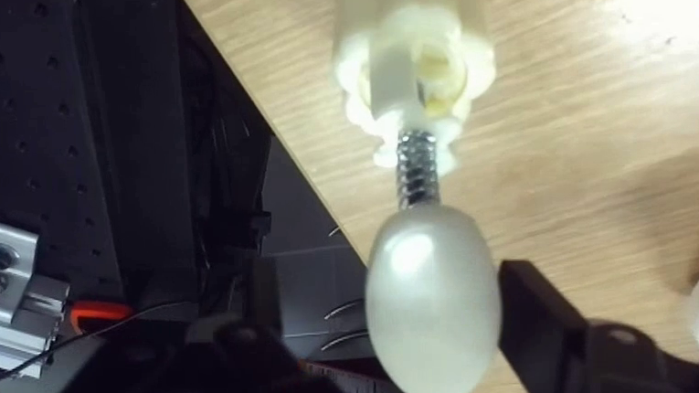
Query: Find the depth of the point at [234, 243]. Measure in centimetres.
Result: 45.1 cm.
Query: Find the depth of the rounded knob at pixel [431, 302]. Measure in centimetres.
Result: 13.7 cm.
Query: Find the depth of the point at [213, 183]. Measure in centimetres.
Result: 40.6 cm.
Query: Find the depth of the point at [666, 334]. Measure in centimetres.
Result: 39.3 cm.
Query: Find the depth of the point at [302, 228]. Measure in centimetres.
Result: 103.0 cm.
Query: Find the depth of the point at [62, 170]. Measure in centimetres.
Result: 32.8 cm.
